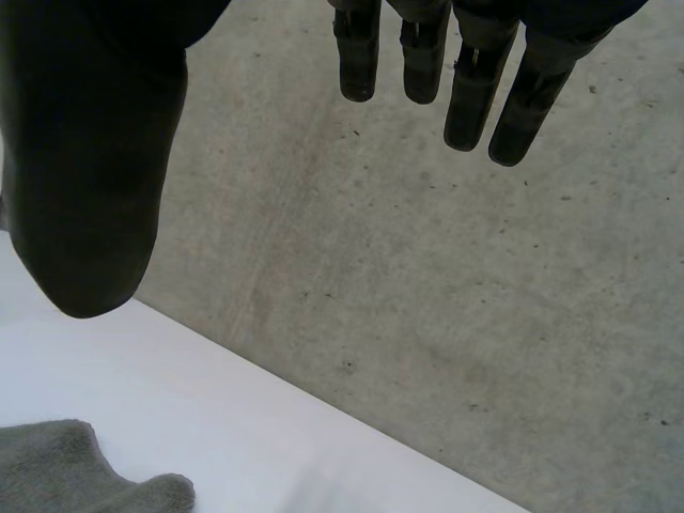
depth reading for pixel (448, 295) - 25.2 inches.
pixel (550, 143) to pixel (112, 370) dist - 26.5 inches.
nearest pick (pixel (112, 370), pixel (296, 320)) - Pixel (112, 370).
